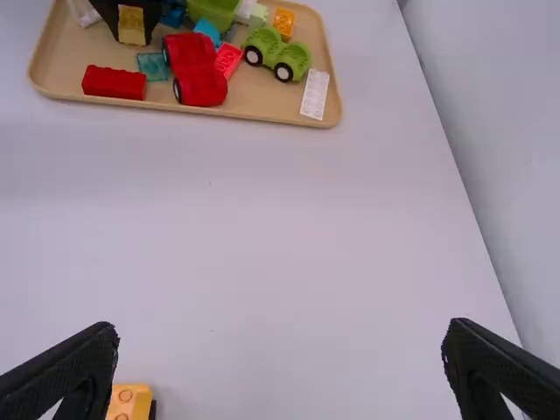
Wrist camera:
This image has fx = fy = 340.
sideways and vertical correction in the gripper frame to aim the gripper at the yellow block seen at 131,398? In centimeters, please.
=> Shift 11.0 cm left and 15.7 cm down.
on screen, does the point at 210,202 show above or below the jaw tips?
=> In the image, the point at 210,202 is above the jaw tips.
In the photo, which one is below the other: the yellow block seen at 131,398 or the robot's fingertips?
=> In the photo, the yellow block seen at 131,398 is below the robot's fingertips.
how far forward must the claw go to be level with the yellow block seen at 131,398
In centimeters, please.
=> Looks like 9.4 cm.
